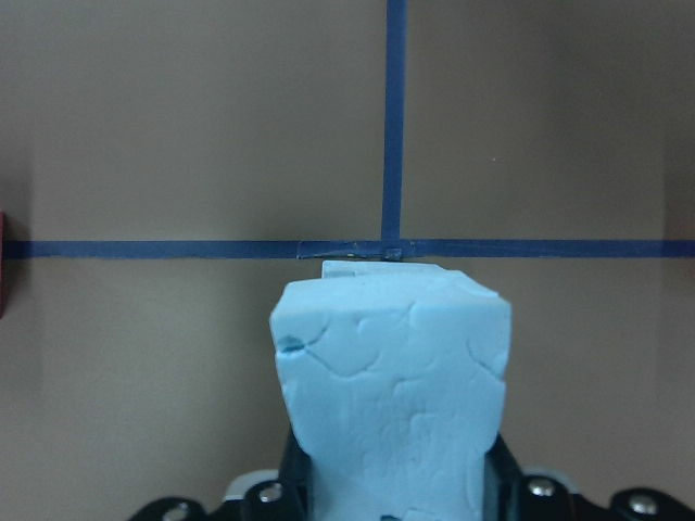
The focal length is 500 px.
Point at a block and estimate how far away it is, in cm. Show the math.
Pixel: (392, 352)
Opposite edges: (282, 391), (504, 391)
Apparent size = 504 - 282 = 222 px
True size ≈ 5.9 cm
Distance from the camera = focal length · true size / apparent size = 500 · 5.9 / 222 = 13.3 cm
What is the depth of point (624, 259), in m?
0.266
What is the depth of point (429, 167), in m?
0.260
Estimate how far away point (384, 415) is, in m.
0.135
